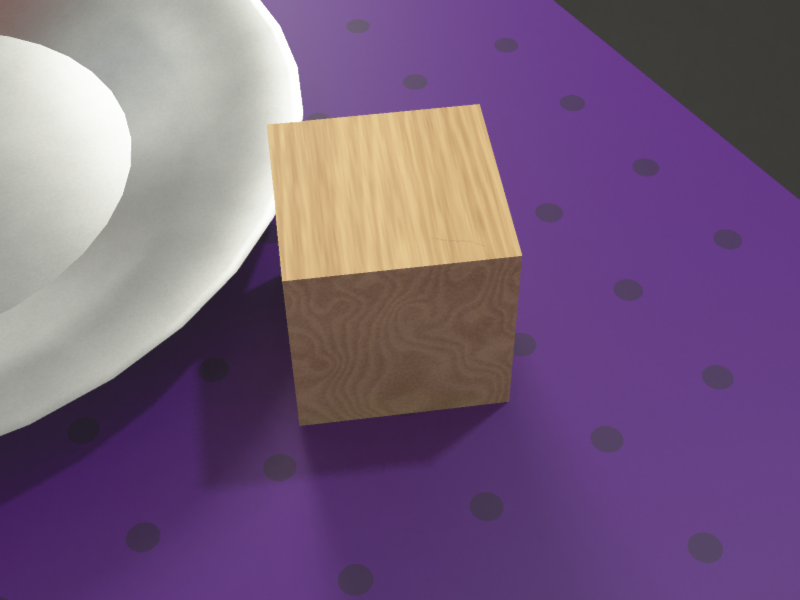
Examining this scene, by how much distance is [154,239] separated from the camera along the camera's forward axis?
339 millimetres

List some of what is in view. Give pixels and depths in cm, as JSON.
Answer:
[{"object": "block", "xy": [395, 263], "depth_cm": 27.3}]

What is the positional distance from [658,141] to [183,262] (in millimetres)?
152

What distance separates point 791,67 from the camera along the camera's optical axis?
1550 mm

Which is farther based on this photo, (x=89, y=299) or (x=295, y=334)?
(x=89, y=299)

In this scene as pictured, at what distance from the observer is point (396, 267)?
0.893ft

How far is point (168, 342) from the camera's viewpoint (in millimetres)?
328

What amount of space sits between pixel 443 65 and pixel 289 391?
0.141 meters

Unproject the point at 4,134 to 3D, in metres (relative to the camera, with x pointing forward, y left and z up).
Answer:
(0.379, 0.121, 0.051)

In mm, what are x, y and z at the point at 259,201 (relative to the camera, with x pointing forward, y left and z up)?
(334, 38, 27)

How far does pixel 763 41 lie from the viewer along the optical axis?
5.206 ft

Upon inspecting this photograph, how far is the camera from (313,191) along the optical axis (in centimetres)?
28.9

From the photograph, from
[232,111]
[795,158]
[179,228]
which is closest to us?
[179,228]

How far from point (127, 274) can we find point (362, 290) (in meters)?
0.084

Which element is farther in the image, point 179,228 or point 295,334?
point 179,228

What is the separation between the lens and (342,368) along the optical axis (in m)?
0.295

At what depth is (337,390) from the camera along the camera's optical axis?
11.84 inches

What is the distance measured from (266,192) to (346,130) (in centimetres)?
4.2
